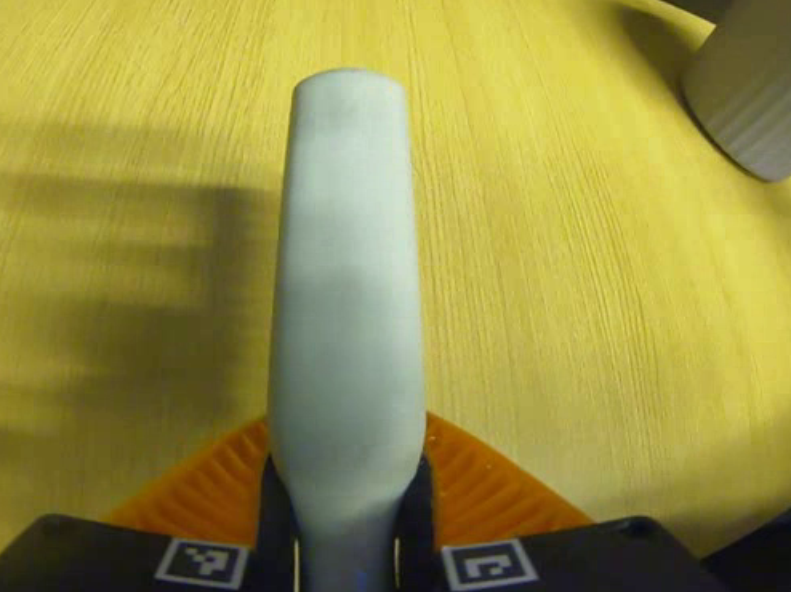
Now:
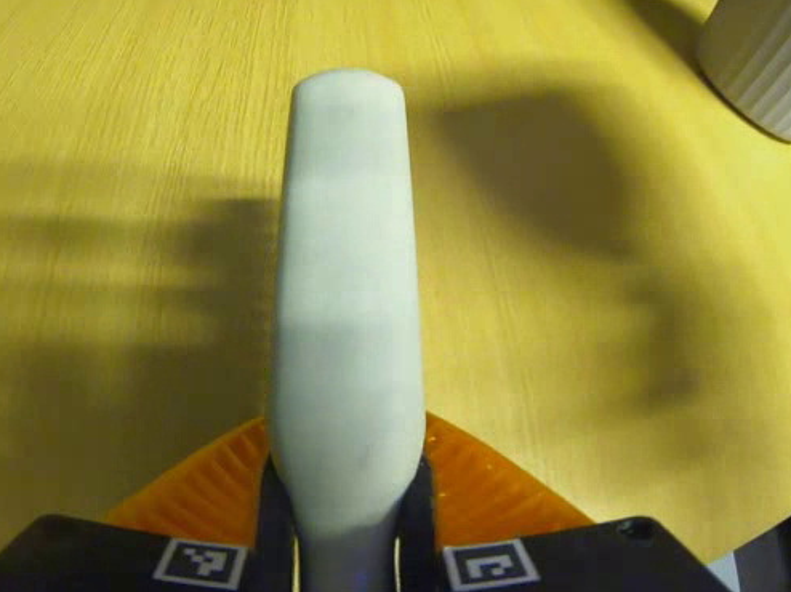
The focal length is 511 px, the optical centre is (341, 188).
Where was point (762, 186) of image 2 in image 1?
[736, 222]
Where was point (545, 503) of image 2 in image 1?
on the gripper
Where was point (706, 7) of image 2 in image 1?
[702, 33]
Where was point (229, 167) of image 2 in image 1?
[187, 165]
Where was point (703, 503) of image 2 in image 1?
hidden
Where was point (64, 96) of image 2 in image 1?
[35, 80]
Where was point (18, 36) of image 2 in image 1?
out of view
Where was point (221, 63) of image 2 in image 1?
[194, 56]
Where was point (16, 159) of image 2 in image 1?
out of view
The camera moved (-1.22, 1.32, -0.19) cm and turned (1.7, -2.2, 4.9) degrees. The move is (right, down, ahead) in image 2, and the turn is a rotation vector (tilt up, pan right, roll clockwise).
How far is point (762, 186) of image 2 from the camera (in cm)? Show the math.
In image 1: (736, 222)
Lens distortion: too large to triangulate
Depth ≈ 32.0 cm
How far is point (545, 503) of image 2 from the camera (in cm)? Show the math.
In image 1: it moves with the camera, so can't triangulate
Depth ≈ 8.5 cm
